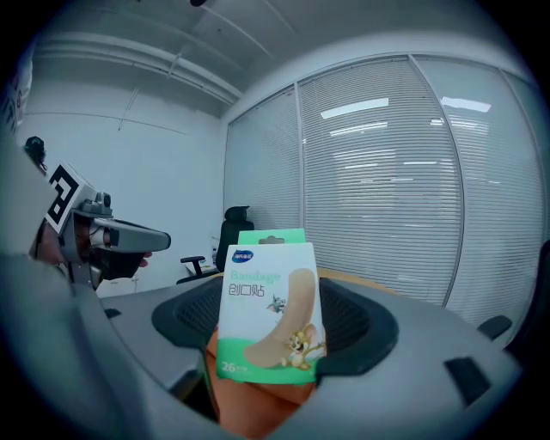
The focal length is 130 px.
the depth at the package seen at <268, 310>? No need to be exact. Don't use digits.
Sixty-seven millimetres

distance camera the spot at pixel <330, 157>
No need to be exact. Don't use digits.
Eight hundred thirty-one millimetres

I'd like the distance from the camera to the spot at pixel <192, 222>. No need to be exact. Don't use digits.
One thousand five hundred forty millimetres

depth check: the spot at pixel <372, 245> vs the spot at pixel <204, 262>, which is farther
The spot at pixel <204, 262>

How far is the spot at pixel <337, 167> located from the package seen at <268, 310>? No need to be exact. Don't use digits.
Nine hundred forty-four millimetres

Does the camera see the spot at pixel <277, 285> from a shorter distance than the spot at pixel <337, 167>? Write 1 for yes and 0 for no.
1

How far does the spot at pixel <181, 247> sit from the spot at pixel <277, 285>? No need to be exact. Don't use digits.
One thousand eight hundred thirty-four millimetres

